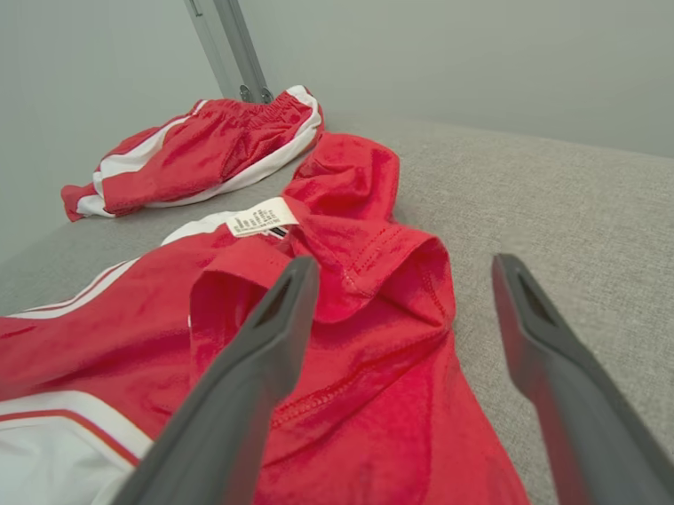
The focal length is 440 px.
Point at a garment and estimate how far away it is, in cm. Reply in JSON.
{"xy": [196, 157], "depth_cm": 37.1}
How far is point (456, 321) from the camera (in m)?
0.23
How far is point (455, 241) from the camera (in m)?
0.28
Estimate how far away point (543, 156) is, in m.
0.37
